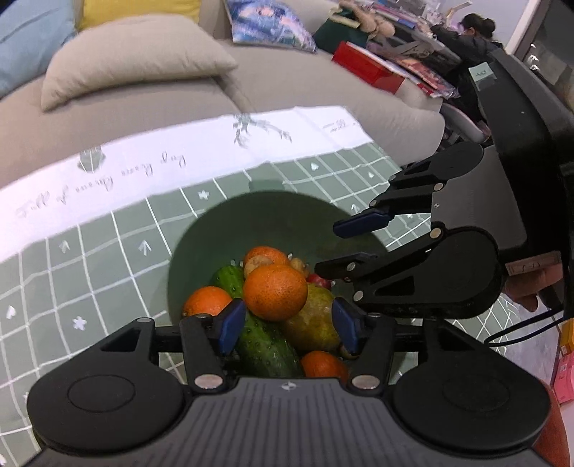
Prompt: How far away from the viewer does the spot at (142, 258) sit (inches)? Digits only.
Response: 9.6

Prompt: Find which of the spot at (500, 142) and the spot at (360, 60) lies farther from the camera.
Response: spot at (360, 60)

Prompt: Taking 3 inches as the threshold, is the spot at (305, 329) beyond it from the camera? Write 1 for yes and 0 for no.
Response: 1

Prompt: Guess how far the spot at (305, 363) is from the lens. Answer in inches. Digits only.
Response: 7.2

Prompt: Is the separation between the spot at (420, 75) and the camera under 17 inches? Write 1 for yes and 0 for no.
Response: 0

